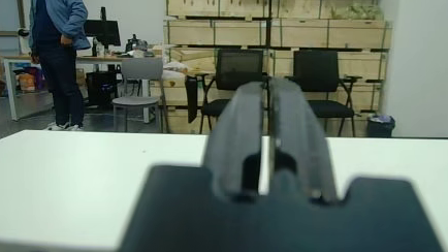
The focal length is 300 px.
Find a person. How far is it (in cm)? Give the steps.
Position in the image: (53, 35)
Opposite edges: (29, 39), (85, 36)
Size in the image = sqrt((85 - 29)^2 + (39 - 36)^2) = 56 px
Actual size ≈ 45.4 cm
Depth = focal length * actual size / size in the image = 300 * 45.4 / 56 = 243.2 cm
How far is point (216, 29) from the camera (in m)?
2.809
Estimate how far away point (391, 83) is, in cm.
251.1
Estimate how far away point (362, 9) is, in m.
2.745
